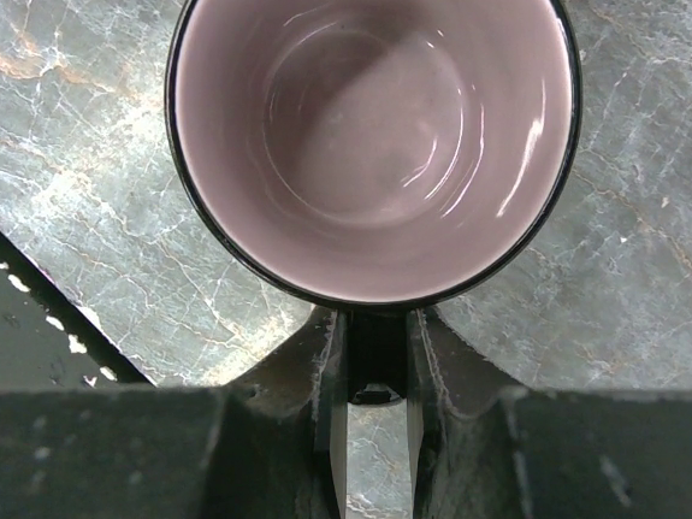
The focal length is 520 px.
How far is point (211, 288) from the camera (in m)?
0.214
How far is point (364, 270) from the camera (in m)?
0.124
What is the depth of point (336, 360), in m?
0.092
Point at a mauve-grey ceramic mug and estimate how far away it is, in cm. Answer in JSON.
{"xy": [372, 76], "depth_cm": 13.5}
